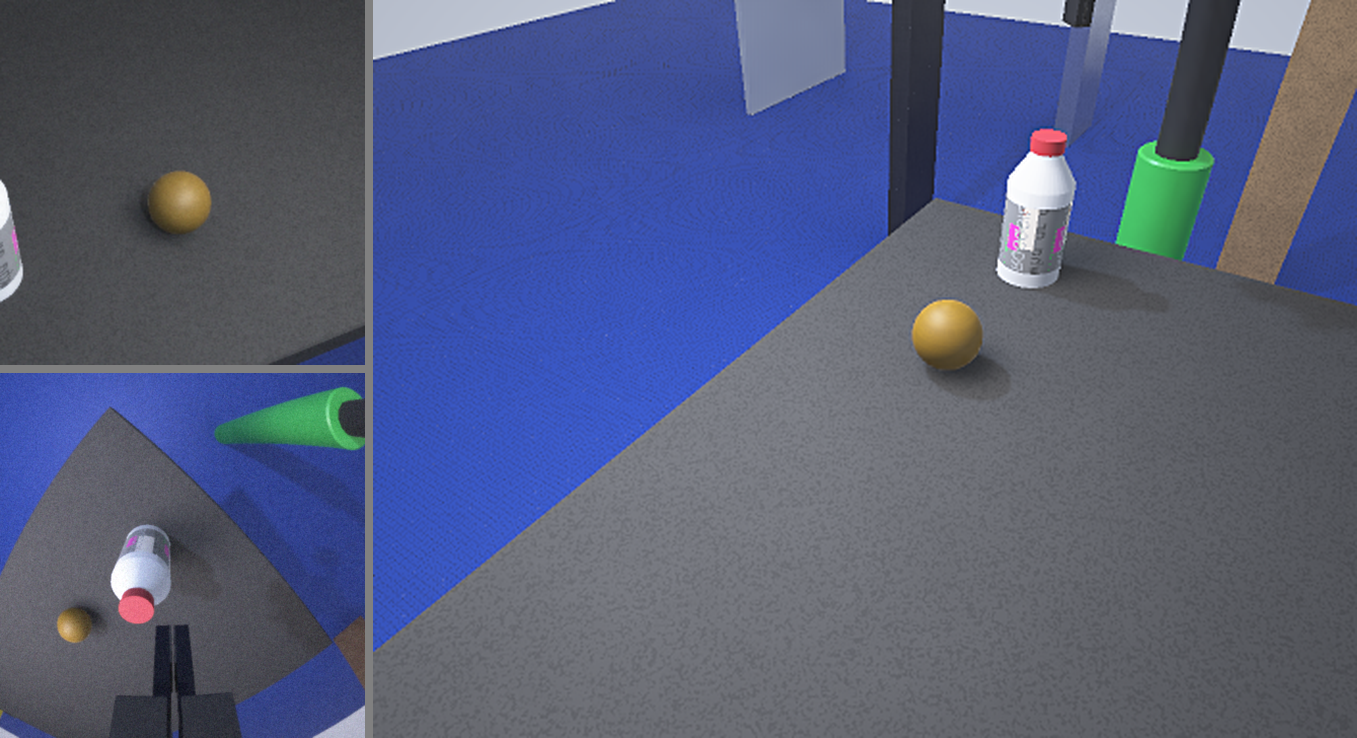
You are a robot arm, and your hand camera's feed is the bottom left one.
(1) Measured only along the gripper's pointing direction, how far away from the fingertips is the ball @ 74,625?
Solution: Something like 6.6 inches.
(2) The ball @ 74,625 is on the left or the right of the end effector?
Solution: Left for the ball @ 74,625.
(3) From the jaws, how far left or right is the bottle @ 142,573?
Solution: 1.0 inches left, more or less.
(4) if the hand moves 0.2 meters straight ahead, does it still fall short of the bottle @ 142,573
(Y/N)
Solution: N.
